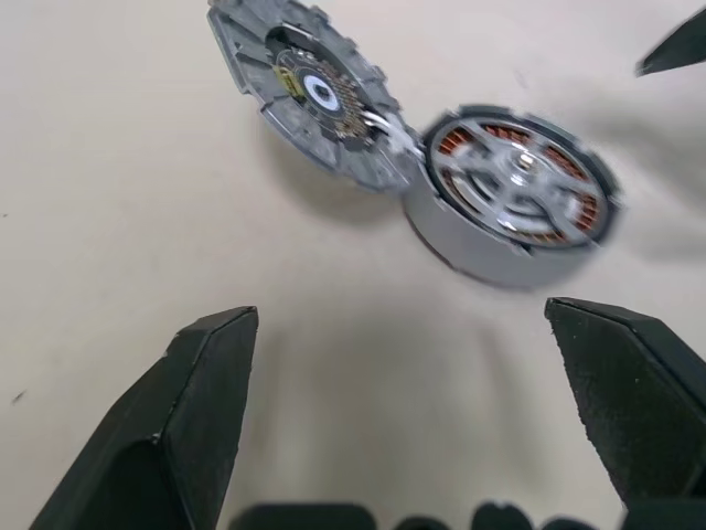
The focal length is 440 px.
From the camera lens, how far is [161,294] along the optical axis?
0.488ft

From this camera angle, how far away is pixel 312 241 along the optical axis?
0.17 metres

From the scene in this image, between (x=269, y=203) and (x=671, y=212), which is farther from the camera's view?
(x=671, y=212)

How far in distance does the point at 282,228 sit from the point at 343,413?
7.6 centimetres

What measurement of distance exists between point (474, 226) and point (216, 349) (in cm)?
11.5

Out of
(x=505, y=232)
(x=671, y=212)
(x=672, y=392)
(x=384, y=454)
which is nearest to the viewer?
(x=672, y=392)

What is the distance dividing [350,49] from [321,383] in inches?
5.30

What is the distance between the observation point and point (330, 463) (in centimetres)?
12.9

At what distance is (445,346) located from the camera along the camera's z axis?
0.16 m

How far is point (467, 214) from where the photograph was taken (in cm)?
16.7

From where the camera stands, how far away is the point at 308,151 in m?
0.14

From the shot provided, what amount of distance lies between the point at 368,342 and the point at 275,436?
4.4 centimetres

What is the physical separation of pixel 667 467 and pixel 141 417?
7.8cm

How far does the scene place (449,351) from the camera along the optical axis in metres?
0.16

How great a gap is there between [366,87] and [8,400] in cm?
16.0

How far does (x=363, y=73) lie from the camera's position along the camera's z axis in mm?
177

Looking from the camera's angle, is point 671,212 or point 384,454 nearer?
point 384,454

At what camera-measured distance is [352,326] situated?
0.512 feet

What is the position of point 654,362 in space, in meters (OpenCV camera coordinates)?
(0.048, 0.015, 0.068)

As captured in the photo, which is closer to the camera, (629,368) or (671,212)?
(629,368)

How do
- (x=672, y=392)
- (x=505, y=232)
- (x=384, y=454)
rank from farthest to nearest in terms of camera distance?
(x=505, y=232), (x=384, y=454), (x=672, y=392)

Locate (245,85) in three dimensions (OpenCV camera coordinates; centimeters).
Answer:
(-3.3, -5.6, 13.3)

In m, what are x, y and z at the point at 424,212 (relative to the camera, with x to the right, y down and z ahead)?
(0.029, -0.022, 0.178)
